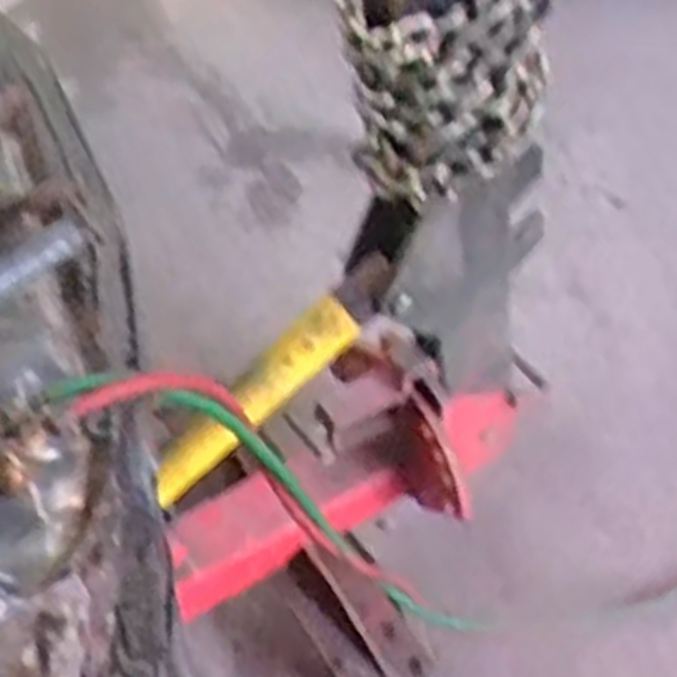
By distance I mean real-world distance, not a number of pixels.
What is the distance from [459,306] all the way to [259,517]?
0.362 meters

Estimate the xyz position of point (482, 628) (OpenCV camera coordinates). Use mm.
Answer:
(186, 375, 1455)

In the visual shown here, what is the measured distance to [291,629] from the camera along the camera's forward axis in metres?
1.473

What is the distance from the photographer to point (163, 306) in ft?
6.037

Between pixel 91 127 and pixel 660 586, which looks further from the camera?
pixel 91 127

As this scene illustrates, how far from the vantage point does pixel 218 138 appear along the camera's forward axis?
2115 mm

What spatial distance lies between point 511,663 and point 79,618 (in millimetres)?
892

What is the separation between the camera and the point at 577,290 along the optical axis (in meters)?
1.828

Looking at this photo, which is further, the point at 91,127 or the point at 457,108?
the point at 91,127

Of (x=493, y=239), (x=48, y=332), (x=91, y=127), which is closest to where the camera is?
(x=48, y=332)

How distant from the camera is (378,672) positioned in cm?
136.2

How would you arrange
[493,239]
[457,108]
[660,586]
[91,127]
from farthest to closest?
[91,127] → [660,586] → [493,239] → [457,108]

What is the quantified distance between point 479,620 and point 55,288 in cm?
84.3

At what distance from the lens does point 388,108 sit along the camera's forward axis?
1061 millimetres

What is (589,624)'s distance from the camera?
1.442 metres

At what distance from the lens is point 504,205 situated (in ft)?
4.256

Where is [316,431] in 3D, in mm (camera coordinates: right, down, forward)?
(-27, 115, 1379)

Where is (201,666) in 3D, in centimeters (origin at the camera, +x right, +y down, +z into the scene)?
(-18.1, 43.4, 146.1)

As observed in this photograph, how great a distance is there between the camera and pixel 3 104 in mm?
974

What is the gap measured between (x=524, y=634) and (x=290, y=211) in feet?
3.006

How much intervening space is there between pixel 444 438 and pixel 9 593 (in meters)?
0.855

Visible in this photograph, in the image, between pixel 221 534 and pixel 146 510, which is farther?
pixel 221 534

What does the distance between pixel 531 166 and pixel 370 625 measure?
0.585m
